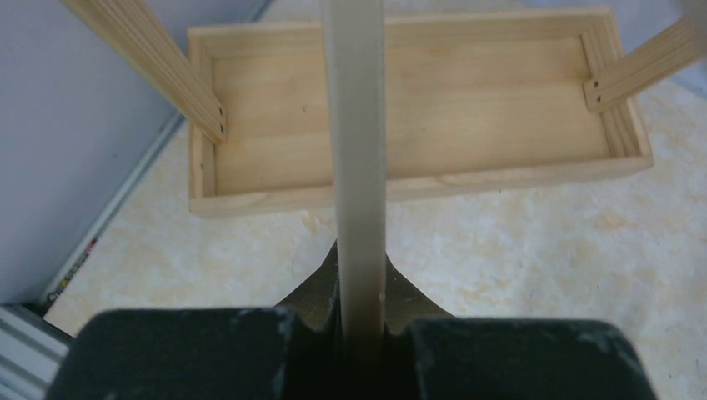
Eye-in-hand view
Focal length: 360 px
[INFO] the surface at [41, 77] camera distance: 33cm.
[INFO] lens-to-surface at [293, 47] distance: 48cm.
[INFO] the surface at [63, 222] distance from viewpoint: 43cm.
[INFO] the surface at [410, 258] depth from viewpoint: 46cm.
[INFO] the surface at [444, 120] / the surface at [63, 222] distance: 50cm.
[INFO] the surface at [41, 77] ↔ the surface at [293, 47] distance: 27cm.
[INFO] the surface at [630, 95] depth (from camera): 45cm.
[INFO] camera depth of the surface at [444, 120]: 49cm.
